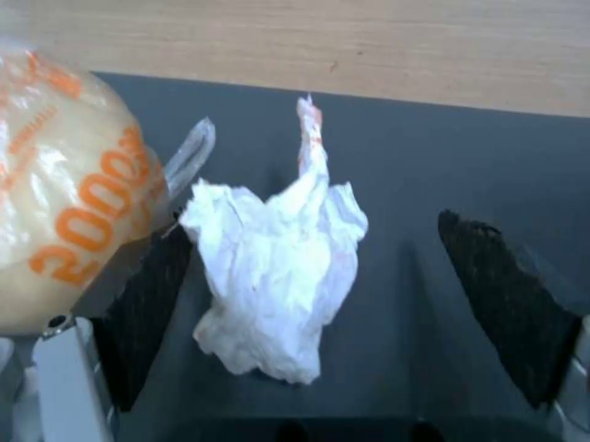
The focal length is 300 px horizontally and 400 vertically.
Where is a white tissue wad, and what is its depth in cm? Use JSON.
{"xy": [276, 277], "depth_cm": 9.4}
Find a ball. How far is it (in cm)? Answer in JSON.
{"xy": [67, 202], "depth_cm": 9.2}
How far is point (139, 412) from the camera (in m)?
0.101
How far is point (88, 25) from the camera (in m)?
0.248
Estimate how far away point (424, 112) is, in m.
0.198
